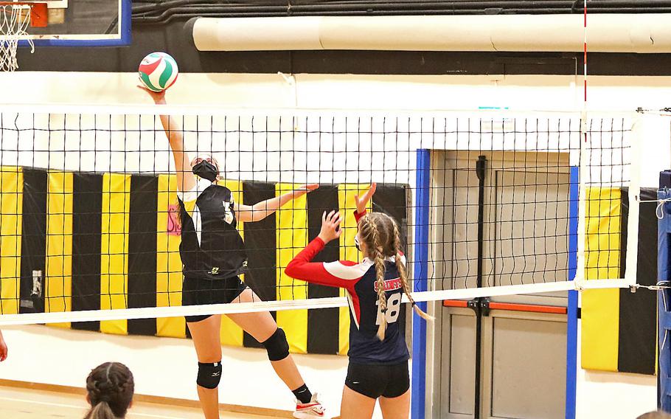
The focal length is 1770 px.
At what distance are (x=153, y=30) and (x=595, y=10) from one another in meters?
3.85

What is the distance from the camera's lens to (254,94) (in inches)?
546

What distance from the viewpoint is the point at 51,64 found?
1491 centimetres

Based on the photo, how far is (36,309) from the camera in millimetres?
14812

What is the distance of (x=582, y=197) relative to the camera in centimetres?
1042

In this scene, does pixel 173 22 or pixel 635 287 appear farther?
pixel 173 22

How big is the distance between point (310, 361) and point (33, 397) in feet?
8.47

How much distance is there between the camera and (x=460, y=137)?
13109 millimetres

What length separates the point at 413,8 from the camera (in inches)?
507

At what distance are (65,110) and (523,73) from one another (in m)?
4.18

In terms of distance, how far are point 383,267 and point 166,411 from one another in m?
6.07

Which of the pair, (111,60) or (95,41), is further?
(111,60)

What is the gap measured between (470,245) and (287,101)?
71.2 inches

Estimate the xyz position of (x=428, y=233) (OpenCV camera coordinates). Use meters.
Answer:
(0.72, 0.18, 13.55)

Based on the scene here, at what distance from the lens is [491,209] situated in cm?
1359

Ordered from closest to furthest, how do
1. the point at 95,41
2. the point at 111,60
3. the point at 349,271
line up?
the point at 349,271 → the point at 95,41 → the point at 111,60

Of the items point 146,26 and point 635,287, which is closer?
point 635,287

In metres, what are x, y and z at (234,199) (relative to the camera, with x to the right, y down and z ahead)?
(-0.79, -0.08, 13.90)

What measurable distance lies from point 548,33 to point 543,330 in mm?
2585

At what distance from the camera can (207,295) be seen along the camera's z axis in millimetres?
10633

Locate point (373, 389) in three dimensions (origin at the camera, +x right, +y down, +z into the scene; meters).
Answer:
(0.18, 0.87, 8.56)

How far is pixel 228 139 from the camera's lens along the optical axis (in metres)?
14.1

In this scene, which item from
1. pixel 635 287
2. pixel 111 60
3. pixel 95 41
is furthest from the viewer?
pixel 111 60
